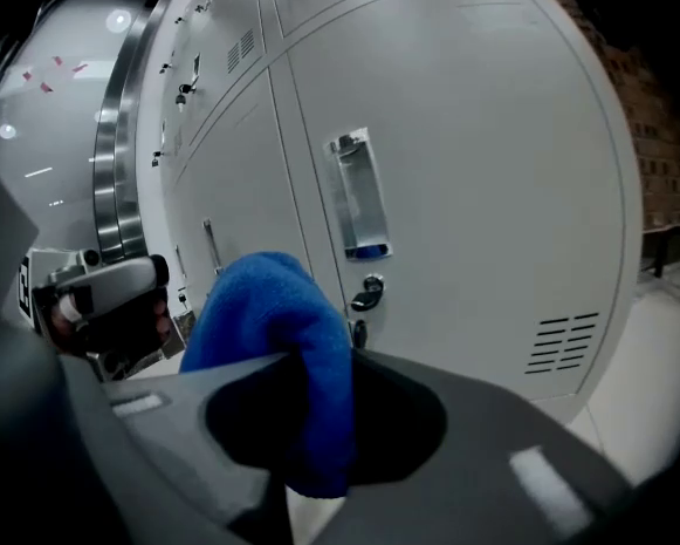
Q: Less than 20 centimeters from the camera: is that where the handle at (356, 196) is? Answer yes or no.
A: Yes.
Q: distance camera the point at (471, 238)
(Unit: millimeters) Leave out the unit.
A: 111
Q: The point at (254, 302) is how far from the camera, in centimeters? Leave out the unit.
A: 8.0
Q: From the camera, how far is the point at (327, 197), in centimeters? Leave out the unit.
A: 15.3
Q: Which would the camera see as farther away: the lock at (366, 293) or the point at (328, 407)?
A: lock at (366, 293)
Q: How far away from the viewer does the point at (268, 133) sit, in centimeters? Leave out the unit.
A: 15.7
